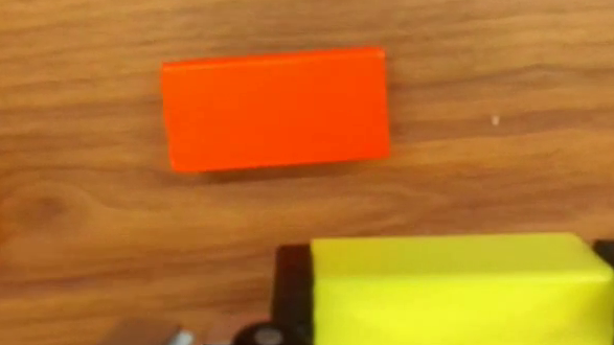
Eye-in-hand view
Has the yellow block at (465,322) got more than 80 mm of space between it and the camera?
yes
Let me know the depth of point (186,308). Give it in millimetres. Number only.
246
Can you tell how far point (391,137) is from the camera, in millimetres? Number only.
231
Tell me the distance from the viewpoint to point (481,213). Give it in millimetres. Number only.
234
What is the depth value of point (28,226), in millimetres? Number only.
244
Is point (12,228) more than 400 mm from where the picture was taken?
no
Between point (391,137) and point (71,256), what's the distance, in millimetres? Number only.
107
